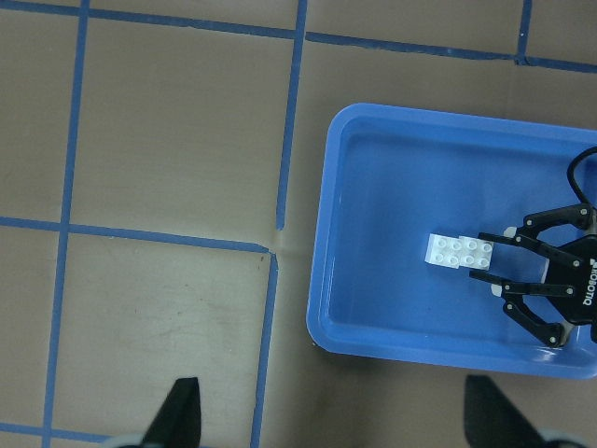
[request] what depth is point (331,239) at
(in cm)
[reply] I'd estimate 47.8 cm.
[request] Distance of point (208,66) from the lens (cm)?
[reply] Maybe 48.0 cm.
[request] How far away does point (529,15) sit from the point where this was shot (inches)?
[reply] Roughly 18.7 in.
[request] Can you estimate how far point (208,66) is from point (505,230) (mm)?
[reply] I'd say 377 mm.
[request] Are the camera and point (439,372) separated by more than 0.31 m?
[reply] Yes
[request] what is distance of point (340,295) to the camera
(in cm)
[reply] It's roughly 48.7 cm from the lens.
